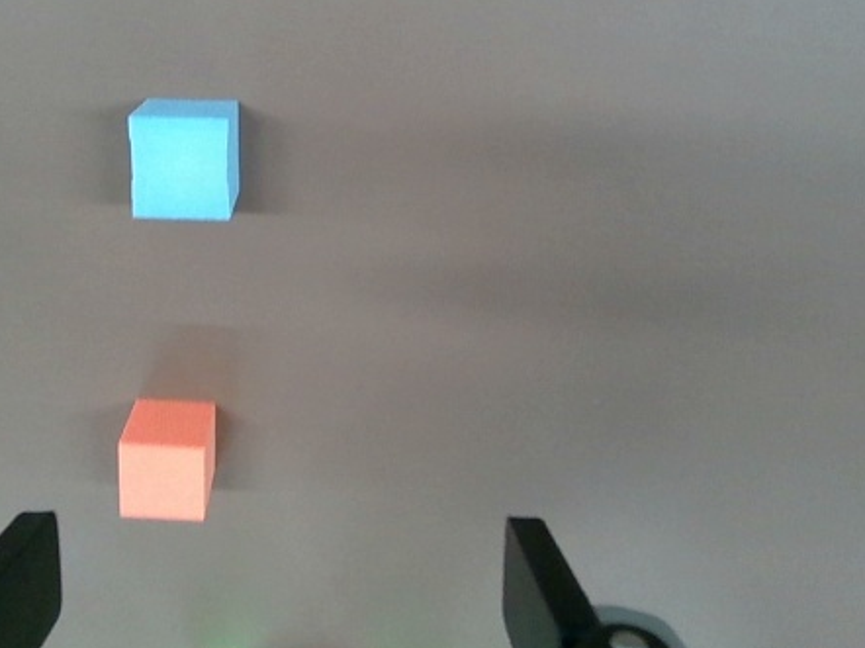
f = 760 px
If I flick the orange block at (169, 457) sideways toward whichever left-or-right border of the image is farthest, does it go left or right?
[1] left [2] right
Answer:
[2]
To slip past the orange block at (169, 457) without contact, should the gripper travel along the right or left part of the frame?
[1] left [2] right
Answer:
[2]
